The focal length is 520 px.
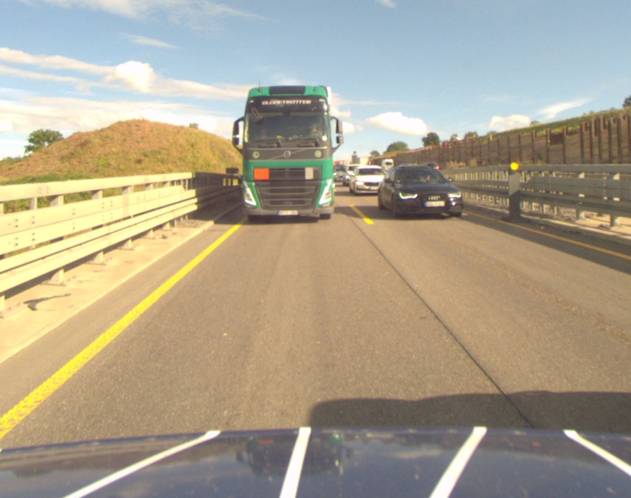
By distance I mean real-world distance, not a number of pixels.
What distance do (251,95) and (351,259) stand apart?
6.72 metres

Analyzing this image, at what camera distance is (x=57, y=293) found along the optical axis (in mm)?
6598

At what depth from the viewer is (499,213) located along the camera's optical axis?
1503 cm

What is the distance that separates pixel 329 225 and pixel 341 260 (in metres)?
4.89

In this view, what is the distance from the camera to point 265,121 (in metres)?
14.4

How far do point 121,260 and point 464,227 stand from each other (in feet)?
26.4

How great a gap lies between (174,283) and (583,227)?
897 cm

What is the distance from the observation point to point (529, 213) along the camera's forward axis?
47.9 feet

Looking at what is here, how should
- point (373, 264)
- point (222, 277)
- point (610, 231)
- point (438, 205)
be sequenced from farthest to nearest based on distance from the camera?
point (438, 205)
point (610, 231)
point (373, 264)
point (222, 277)

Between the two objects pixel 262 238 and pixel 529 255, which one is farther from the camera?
pixel 262 238

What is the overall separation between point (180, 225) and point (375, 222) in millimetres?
5225

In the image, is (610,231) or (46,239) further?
(610,231)

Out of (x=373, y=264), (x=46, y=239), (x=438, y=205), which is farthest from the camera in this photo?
(x=438, y=205)

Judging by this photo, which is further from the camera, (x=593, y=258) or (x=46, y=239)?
(x=593, y=258)

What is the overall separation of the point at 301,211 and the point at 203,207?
325 centimetres

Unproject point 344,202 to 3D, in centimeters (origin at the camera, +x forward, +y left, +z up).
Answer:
(2139, -117, 196)

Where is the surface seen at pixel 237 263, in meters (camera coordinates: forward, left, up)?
(9.01, 1.36, -0.22)

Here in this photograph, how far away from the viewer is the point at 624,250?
917 cm

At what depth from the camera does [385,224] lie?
46.1 ft

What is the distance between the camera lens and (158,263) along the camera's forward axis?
8.86m

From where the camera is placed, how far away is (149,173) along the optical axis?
252 feet

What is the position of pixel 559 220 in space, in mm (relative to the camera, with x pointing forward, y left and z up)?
(12633, -5873, 723)

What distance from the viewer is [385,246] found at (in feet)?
33.5
